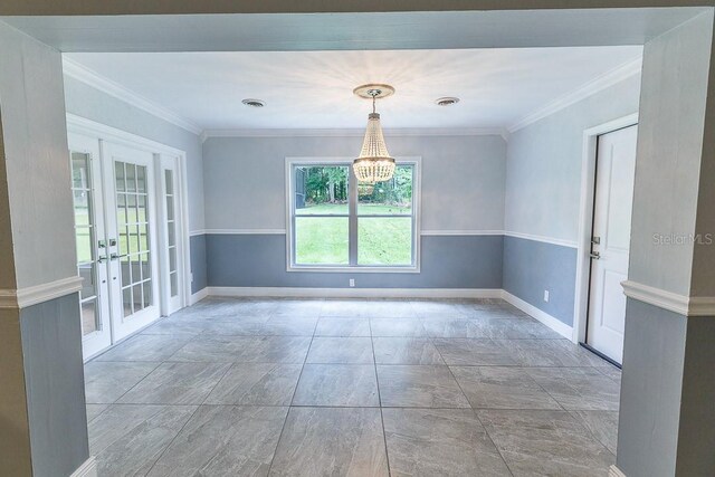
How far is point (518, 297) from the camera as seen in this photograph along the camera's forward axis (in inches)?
188

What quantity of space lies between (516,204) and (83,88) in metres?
4.99

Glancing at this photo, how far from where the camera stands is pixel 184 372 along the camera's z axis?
296 centimetres

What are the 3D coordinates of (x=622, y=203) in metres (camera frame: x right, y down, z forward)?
(2.33, -0.30, 3.06)

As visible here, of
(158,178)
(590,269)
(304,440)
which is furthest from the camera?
(158,178)

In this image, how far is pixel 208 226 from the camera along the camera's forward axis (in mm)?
5340

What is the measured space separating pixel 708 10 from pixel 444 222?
13.3 feet

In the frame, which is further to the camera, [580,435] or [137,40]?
[580,435]

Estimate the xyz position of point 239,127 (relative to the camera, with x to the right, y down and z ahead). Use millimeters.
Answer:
(-1699, -1595, 5020)

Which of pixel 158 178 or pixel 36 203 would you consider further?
pixel 158 178

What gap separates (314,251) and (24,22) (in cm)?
429

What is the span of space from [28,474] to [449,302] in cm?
458

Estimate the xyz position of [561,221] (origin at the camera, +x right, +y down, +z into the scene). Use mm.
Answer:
(2226, -183, 3801)

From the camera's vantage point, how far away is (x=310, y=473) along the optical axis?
184 centimetres

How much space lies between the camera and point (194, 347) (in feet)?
11.4

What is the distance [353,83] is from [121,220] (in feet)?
9.03

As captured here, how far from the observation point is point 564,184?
3.73 m

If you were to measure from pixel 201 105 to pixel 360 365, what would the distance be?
3.29m

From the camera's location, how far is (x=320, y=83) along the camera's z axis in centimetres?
319

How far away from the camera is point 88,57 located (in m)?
2.68

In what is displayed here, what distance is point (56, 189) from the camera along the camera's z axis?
1.56 metres

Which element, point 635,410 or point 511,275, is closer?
point 635,410

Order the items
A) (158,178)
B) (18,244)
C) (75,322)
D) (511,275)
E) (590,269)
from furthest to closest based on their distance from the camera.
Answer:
(511,275) > (158,178) > (590,269) > (75,322) > (18,244)
